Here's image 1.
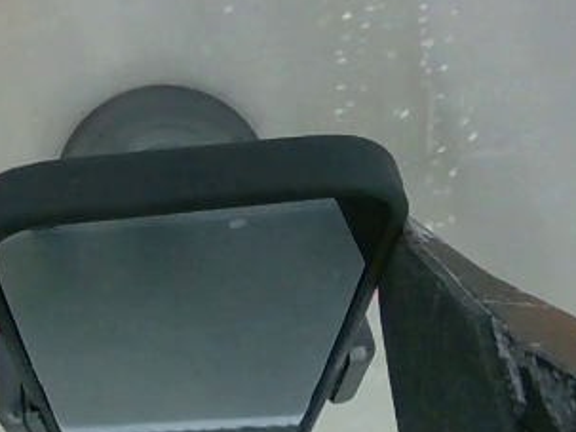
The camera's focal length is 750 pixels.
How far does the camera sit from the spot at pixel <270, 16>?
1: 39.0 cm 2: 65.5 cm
1
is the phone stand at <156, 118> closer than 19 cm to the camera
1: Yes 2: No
2
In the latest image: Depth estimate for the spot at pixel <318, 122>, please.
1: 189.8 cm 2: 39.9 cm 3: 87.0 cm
2
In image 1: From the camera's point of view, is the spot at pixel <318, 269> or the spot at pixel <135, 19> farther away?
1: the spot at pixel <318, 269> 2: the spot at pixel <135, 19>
2
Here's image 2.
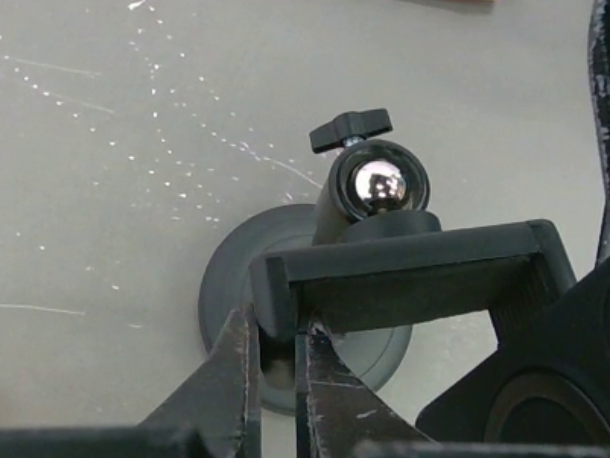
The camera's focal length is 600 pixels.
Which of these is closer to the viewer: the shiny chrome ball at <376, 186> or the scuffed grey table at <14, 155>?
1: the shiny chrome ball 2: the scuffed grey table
1
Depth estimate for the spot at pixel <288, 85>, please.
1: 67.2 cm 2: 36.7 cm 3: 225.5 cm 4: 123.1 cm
2
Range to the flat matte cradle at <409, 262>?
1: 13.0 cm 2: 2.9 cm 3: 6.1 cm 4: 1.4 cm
1
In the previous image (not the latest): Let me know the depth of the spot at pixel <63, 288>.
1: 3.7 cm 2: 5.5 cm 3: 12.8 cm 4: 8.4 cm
3
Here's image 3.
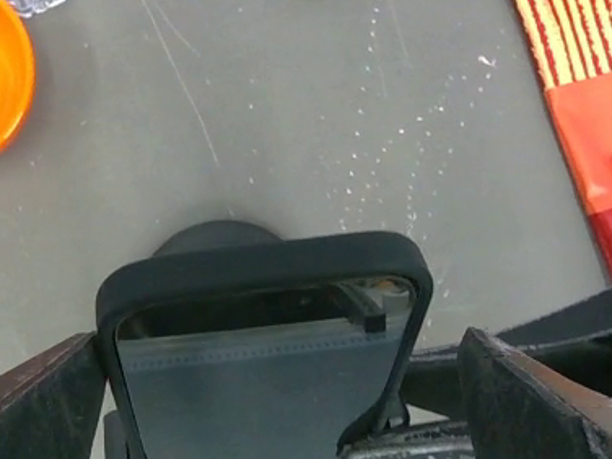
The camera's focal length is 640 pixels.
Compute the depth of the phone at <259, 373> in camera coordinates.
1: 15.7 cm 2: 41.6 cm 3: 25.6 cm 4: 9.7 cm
1
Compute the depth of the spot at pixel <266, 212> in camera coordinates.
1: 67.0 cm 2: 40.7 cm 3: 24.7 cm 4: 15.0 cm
2
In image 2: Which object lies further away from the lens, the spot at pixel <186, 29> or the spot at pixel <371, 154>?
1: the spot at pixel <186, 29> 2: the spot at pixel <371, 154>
1
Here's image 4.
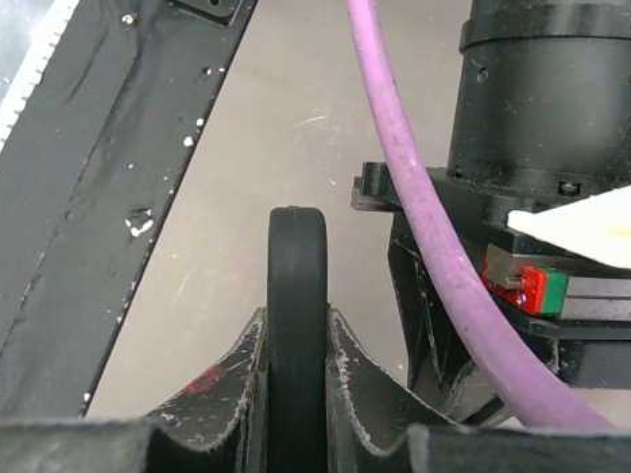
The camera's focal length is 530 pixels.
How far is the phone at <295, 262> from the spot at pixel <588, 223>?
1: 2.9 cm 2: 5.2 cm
2
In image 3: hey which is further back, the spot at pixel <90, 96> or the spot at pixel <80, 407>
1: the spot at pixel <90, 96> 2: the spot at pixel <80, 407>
1
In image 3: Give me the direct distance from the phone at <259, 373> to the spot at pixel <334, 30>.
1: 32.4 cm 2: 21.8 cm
1
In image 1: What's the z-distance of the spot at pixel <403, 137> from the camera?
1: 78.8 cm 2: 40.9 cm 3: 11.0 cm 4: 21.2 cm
2
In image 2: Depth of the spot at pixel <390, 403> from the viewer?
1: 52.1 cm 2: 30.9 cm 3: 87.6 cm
2
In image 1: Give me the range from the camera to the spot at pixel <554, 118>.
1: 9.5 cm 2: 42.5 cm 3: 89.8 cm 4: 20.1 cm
2
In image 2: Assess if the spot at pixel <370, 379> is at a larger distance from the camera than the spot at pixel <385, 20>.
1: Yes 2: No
2
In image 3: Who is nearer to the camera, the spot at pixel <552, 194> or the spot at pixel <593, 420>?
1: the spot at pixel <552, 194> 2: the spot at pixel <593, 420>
2
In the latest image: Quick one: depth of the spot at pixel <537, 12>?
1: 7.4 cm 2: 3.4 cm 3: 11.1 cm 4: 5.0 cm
3
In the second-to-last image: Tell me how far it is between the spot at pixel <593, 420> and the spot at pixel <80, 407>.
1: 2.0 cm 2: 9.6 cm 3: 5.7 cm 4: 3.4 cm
2
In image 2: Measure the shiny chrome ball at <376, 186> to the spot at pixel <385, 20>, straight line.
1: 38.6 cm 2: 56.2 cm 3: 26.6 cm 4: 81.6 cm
3
